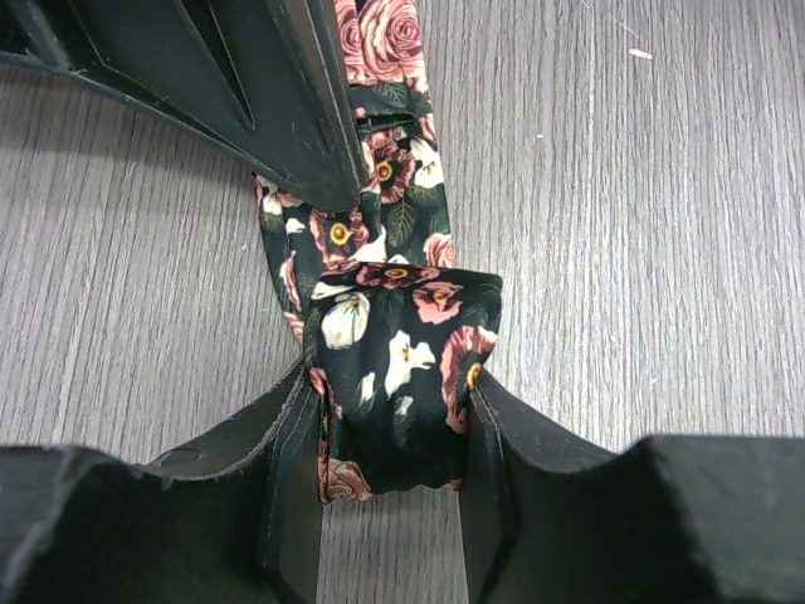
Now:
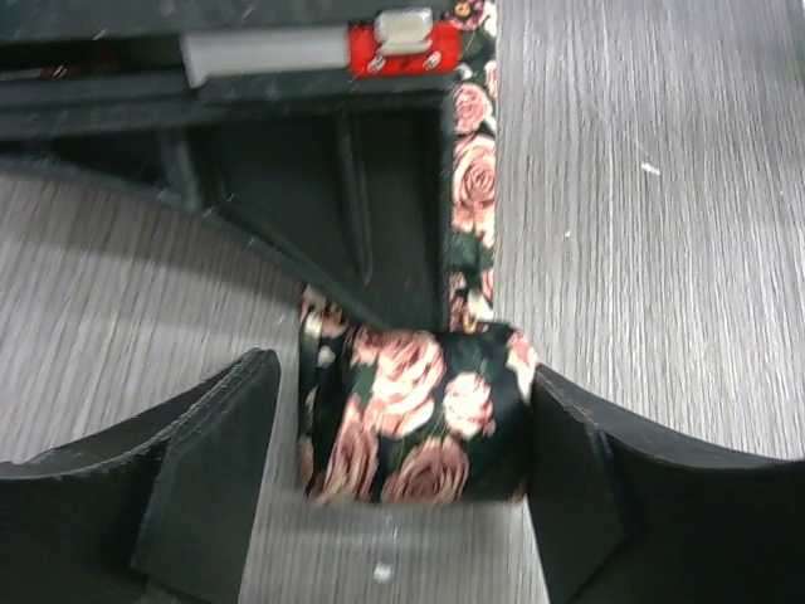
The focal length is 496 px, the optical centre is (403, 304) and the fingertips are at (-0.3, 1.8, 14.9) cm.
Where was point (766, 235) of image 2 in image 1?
[784, 114]
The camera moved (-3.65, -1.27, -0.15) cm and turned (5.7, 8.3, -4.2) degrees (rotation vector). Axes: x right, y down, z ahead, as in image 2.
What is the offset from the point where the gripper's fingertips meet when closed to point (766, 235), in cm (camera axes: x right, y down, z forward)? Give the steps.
Same point in image 1: (784, 114)
Lens distortion: small
Without the rotation = (784, 114) rotated by (-5.7, -8.3, 4.2) degrees = (681, 205)
Parallax in x = 681 − 766 = -85 px
Pixels from centre = 681 − 403 = 278 px
Depth = (focal length × move right − pixels from centre × move ahead) / parallax = (496 × (-3.65) − 278 × (-0.15)) / (-85) = (-1810.4 − (-41.7)) / (-85) = -1768.7 / (-85) = 20.8 cm
Right of the camera ≈ 15.5 cm
Down from the camera ≈ -2.9 cm
From the fingertips = (right, down, depth) − fingertips = (15.5, -2.9, 20.8) − (-0.3, 1.8, 14.9) = (15.8, -4.7, 5.9) cm
Is that point where the fingertips would close? no
